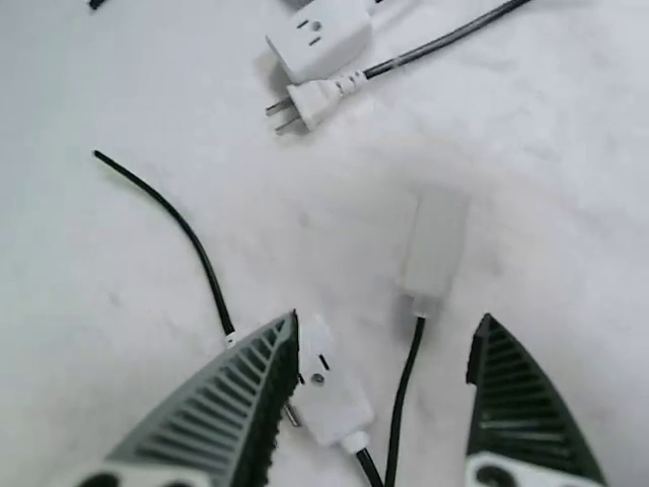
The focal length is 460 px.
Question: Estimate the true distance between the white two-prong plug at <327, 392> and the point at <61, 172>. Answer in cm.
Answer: about 16 centimeters

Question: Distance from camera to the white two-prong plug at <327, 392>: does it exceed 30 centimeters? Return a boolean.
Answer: false

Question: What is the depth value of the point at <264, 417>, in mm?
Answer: about 94 millimeters

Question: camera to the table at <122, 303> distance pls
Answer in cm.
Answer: about 21 centimeters

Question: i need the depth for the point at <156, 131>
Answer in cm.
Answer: about 22 centimeters

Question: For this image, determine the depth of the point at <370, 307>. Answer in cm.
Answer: about 19 centimeters

